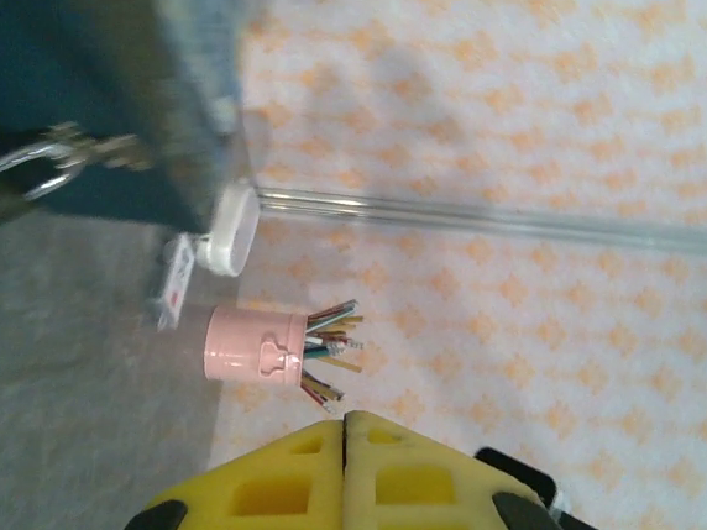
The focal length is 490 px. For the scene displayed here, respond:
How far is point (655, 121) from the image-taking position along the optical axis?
66.3cm

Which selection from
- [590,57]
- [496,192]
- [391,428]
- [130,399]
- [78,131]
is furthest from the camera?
[496,192]

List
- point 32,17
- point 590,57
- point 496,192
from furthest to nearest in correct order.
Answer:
point 496,192, point 590,57, point 32,17

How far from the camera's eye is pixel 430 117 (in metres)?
0.69

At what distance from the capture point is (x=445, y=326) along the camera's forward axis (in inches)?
32.45

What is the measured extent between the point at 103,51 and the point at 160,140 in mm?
45

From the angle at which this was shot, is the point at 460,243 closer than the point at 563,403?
No

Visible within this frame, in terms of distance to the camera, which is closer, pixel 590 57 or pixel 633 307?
pixel 590 57

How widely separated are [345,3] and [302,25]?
0.06 metres

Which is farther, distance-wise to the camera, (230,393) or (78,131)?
(230,393)

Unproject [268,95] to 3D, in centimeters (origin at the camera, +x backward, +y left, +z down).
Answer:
(-66.3, 11.6, -23.3)

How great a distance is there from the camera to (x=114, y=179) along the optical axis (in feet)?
0.62

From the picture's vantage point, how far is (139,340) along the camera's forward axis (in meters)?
0.36

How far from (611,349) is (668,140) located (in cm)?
35.0

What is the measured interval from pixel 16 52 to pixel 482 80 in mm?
587

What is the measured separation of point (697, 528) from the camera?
0.72 meters

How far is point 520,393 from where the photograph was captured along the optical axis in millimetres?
788

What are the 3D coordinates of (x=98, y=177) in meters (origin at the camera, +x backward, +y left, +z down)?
(-0.187, 0.100, -0.034)

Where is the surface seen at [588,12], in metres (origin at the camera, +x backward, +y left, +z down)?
(-0.522, -0.255, -0.273)

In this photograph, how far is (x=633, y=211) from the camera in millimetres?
865

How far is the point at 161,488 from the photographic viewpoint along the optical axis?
1.481 ft

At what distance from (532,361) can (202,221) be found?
0.71 m

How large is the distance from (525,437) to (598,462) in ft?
0.38
